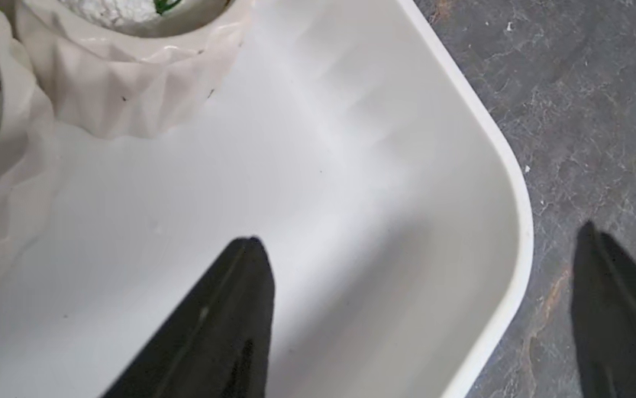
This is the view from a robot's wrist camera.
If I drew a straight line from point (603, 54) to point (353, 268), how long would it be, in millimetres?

273

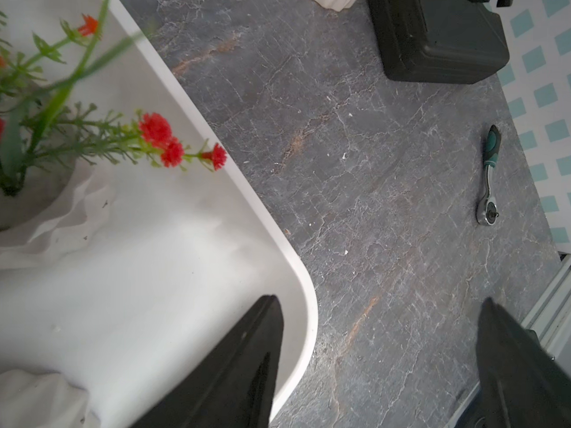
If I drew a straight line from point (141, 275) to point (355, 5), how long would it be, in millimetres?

333

